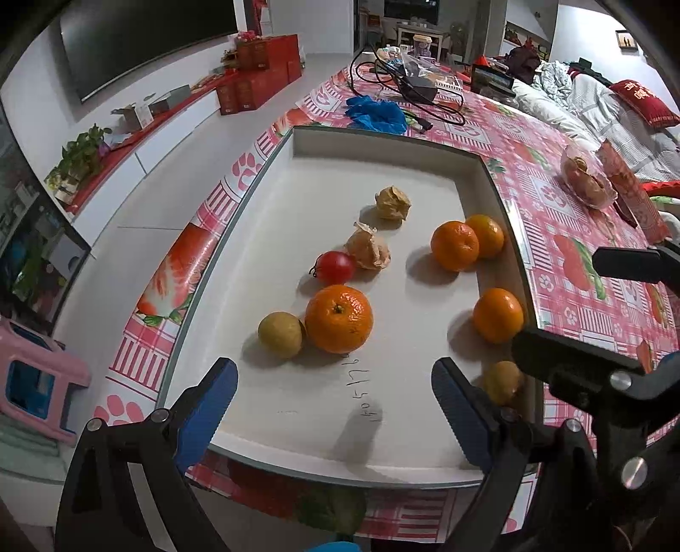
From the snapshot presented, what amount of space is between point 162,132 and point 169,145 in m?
0.119

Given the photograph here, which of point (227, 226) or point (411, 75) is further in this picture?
point (411, 75)

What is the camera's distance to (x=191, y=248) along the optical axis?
6.93 inches

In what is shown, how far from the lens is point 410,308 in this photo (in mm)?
169

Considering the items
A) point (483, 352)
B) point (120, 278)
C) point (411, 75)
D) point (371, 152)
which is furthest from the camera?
point (120, 278)

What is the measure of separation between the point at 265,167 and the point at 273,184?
2.6 centimetres

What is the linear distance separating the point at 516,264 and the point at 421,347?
0.310ft

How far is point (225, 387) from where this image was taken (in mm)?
97

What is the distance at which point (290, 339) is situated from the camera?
0.136 m

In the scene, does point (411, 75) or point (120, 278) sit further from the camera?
point (120, 278)

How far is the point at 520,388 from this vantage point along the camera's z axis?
117 millimetres

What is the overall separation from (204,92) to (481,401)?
221.7cm

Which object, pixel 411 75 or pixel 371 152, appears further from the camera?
pixel 411 75

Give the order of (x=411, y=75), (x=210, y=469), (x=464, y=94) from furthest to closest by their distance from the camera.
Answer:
1. (x=411, y=75)
2. (x=464, y=94)
3. (x=210, y=469)

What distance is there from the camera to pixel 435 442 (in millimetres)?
125

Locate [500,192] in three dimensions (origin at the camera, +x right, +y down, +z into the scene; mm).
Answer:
(195, -115, 244)

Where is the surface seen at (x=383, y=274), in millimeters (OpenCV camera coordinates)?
(36, -11, 183)

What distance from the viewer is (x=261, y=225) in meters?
0.209

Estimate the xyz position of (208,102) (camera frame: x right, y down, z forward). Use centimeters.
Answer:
(-94.9, -142.7, 142.9)

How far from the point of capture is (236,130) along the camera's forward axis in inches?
56.96

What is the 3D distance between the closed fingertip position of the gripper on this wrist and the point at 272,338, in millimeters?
34

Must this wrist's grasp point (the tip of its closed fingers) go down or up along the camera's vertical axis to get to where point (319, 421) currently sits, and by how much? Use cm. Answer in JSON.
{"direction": "down", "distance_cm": 3.9}

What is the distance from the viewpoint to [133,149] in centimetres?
96.6

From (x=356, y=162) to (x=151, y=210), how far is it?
1275 mm

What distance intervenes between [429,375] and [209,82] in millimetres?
2471

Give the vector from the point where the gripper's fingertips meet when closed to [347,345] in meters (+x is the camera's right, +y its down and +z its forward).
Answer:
(0.007, -0.006, 0.005)

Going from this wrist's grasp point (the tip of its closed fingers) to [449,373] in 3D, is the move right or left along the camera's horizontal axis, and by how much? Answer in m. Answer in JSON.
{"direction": "right", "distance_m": 0.044}
